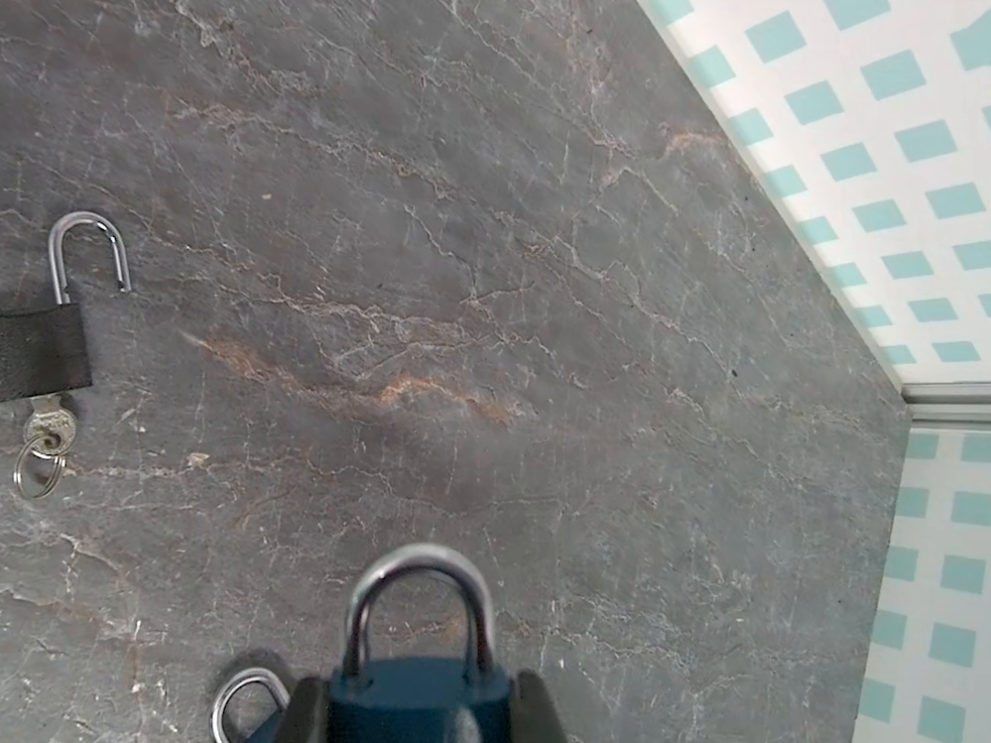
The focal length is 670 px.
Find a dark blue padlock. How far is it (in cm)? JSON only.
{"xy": [419, 712], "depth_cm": 8.1}
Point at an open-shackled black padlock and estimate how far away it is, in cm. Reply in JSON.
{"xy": [35, 361], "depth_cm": 22.1}
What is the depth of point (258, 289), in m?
0.279
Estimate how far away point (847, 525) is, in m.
0.558
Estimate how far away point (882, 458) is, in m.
0.602
